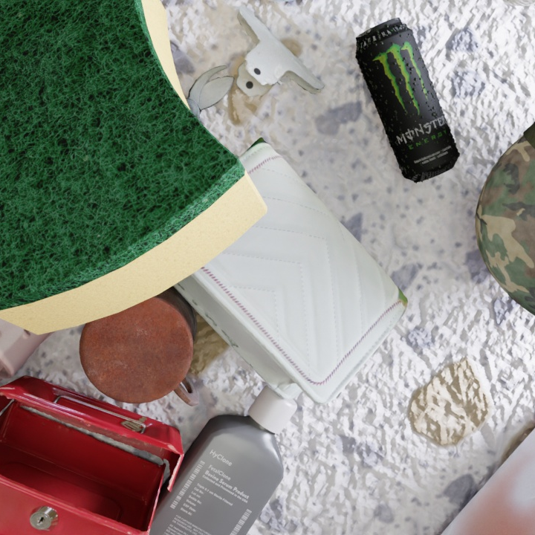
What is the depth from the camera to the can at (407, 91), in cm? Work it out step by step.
Edge pixels: (375, 26), (434, 176)
Physical size parallel to the image plane ≈ 14.3 cm
Size in the image = √((434 - 375)² + (176 - 26)²) = 161 px
Focal length ≈ 680 px
Distance = focal length · physical size / size in the image = 680 · 14.3 / 161 = 60.4 cm
